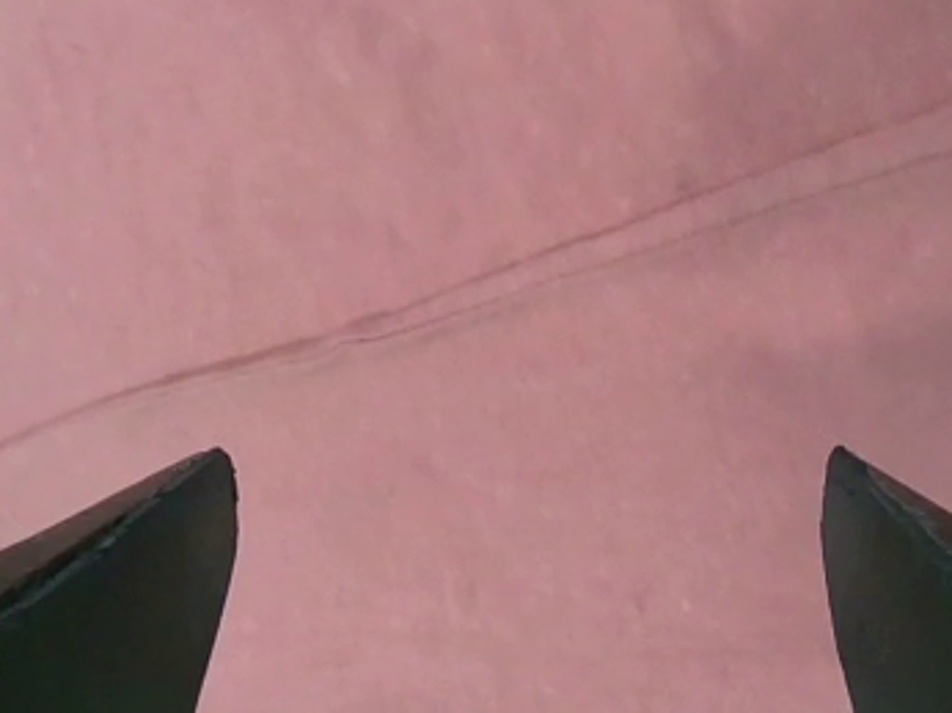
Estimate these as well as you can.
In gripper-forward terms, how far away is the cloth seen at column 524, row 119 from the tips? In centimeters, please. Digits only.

11.3

